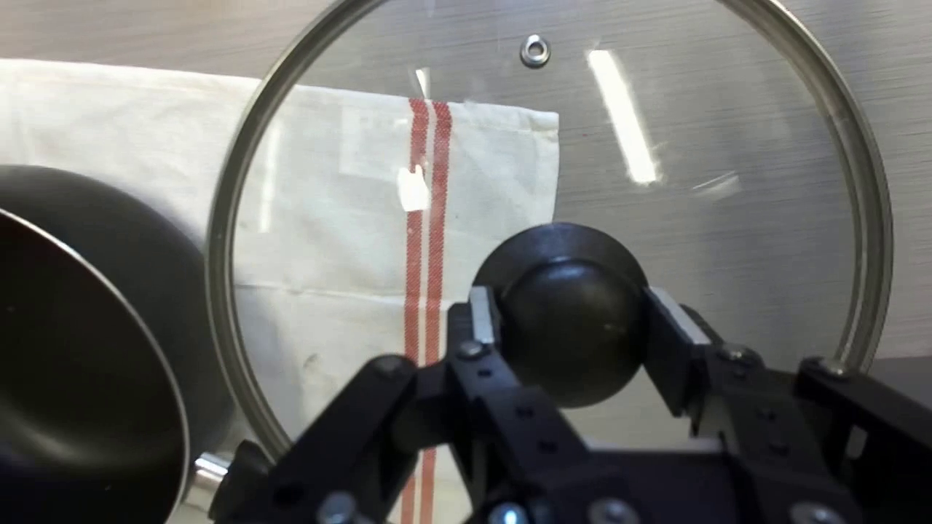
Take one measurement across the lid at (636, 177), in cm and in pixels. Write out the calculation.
Actual size ~ 23.6 cm
Edge pixels: (211, 243), (873, 141)
Size in pixels = sqrt((873 - 211)**2 + (243 - 141)**2) = 670 px
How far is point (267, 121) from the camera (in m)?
0.191
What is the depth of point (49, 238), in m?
0.250
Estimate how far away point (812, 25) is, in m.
0.301
